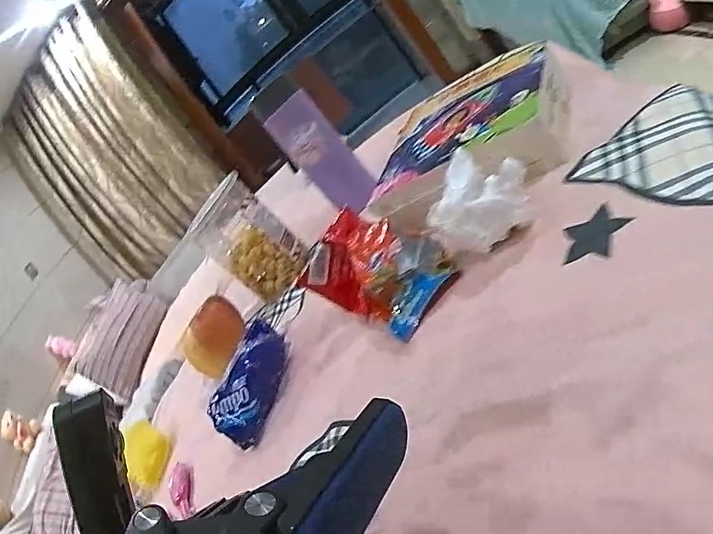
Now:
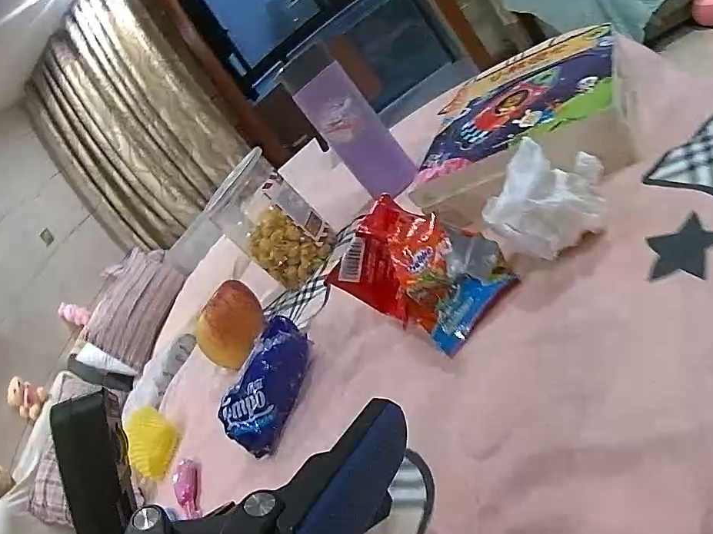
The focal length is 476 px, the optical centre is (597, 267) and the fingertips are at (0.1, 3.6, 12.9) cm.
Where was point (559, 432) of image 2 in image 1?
[492, 402]
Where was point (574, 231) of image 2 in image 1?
[503, 226]
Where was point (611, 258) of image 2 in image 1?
[535, 247]
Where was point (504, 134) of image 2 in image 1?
[448, 148]
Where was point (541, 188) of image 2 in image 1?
[472, 192]
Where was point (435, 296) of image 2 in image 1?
[390, 291]
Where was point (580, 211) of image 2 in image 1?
[506, 209]
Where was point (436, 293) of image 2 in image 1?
[391, 288]
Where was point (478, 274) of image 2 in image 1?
[426, 270]
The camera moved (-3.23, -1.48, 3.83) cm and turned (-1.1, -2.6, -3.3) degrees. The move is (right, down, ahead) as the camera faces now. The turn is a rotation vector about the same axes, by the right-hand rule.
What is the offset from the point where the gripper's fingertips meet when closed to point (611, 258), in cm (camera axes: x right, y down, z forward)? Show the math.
Same point in image 1: (535, 247)
Lens distortion: small
With the camera's turn undone = (535, 247) rotated by (1.1, 2.6, 3.3) degrees = (558, 235)
Shift in x = 558 - 611 = -53 px
Pixels from centre = 558 - 597 = -39 px
Depth = (focal length * move right - pixels from centre * move ahead) / shift = (476 * (-3.23) - (-39) * 3.83) / (-53) = (-1537.48 - (-149.37)) / (-53) = -1388.11 / (-53) = 26.2 cm
Right of the camera = (x - centre x) * depth / focal length = (611 - 597) * 26.2 / 476 = 0.8 cm
Down from the camera = (y - centre y) * depth / focal length = (258 - 267) * 26.2 / 476 = -0.5 cm
From the fingertips = (right, down, depth) - fingertips = (0.8, -0.5, 26.2) - (0.1, 3.6, 12.9) = (0.7, -4.1, 13.3) cm
Between the fingers? no
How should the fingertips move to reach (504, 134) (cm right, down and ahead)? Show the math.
Same point in image 1: (448, 148)
Lens distortion: too large to triangulate
Depth by eye ≈ 33.7 cm
Right of the camera ≈ -6.9 cm
Down from the camera ≈ -9.8 cm
From the fingertips = (right, down, depth) - fingertips = (-6.9, -9.8, 33.7) - (0.1, 3.6, 12.9) = (-7.0, -13.4, 20.8) cm
Between the fingers? no
